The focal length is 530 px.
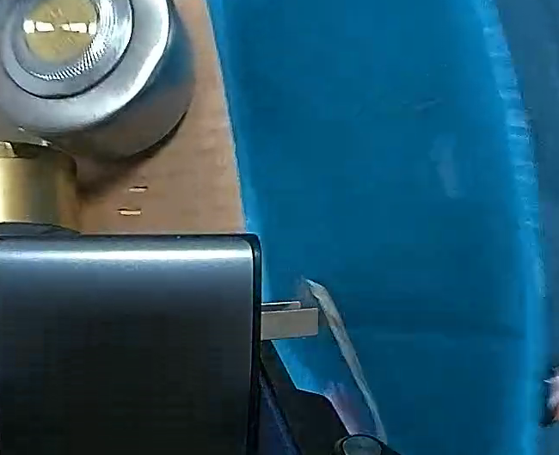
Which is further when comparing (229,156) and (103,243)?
(229,156)

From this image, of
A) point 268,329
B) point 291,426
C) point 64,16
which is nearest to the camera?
point 291,426

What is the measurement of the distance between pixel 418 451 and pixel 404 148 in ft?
0.236

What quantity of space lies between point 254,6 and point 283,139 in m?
0.049

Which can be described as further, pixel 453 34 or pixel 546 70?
pixel 546 70

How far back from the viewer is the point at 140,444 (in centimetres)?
9.8

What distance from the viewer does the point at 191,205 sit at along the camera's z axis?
0.197m

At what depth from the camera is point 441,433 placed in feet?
0.373

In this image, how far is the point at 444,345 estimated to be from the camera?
113 mm

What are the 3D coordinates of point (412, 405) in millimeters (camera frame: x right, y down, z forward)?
(35, 43, 124)

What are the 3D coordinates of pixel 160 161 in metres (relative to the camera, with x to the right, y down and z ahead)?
(-0.045, -0.025, 0.198)

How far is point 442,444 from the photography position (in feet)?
0.372

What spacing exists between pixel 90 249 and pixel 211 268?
0.077 ft

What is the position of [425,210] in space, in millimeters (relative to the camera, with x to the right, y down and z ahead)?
(33, -4, 117)

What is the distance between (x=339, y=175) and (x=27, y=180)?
0.101m

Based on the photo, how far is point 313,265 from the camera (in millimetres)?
164

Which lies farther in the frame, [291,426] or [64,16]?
[64,16]

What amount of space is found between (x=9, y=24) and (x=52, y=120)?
0.121ft

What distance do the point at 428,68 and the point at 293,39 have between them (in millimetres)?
61

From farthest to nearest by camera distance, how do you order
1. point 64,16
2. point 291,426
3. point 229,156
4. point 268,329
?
point 229,156
point 64,16
point 268,329
point 291,426

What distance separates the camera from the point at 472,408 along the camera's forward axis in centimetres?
10.5

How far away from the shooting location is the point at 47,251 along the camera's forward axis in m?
0.094

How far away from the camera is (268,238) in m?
0.190
